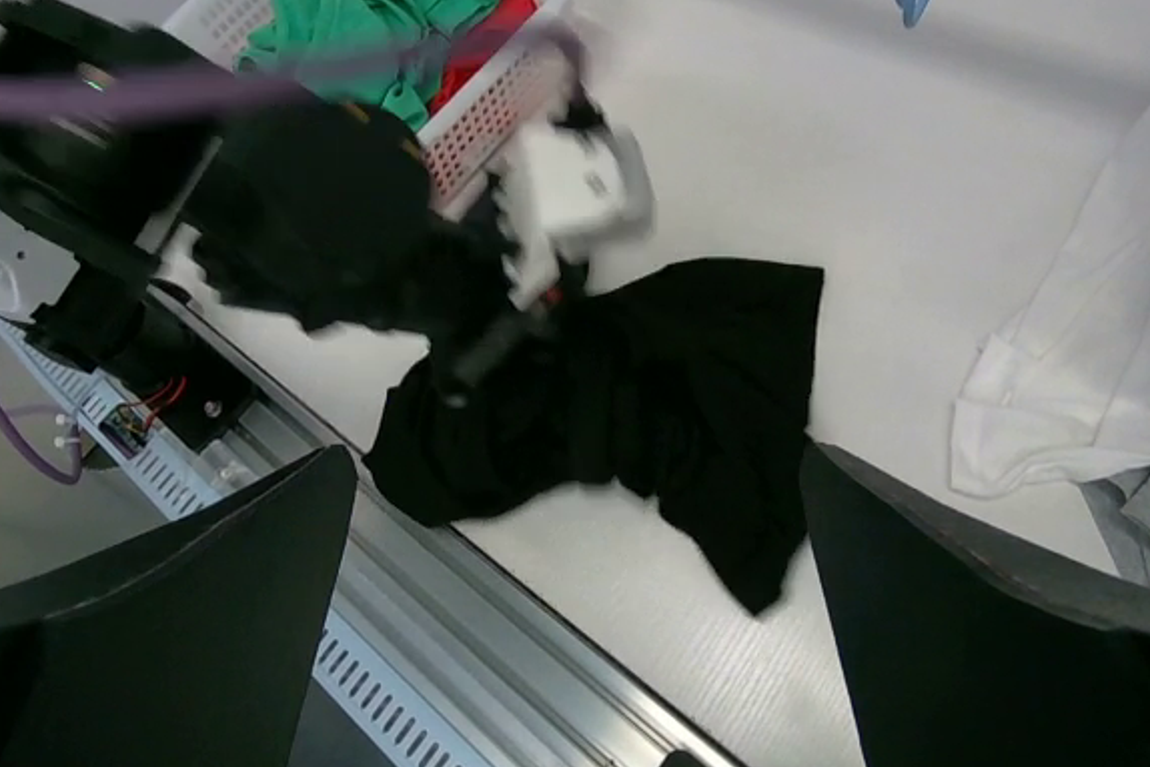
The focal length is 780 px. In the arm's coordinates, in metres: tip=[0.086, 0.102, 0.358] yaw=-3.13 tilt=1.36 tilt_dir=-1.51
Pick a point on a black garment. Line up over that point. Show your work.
Black garment: at (670, 381)
Going straight down, the gripper lands at: (723, 671)
Gap right in the picture: about -0.019 m
Gap up in the picture: about 0.183 m
Picture right, in the arm's axes = (cos(yaw), sin(yaw)) = (cos(-3.13), sin(-3.13)) = (-1.000, -0.012)
Picture up, in the arm's axes = (-sin(yaw), cos(yaw)) = (0.012, -1.000)
Move = gap right * picture right + gap up * picture up = -0.019 * (-1.000, -0.012) + 0.183 * (0.012, -1.000) = (0.021, -0.183) m
Target = tip + move = (0.086, 0.102) + (0.021, -0.183) = (0.107, -0.081) m
Distance to move = sqrt(0.021^2 + (-0.183)^2) = 0.184 m
Lined up before the move (within 0.02 m)? 0.184 >= 0.02, so no
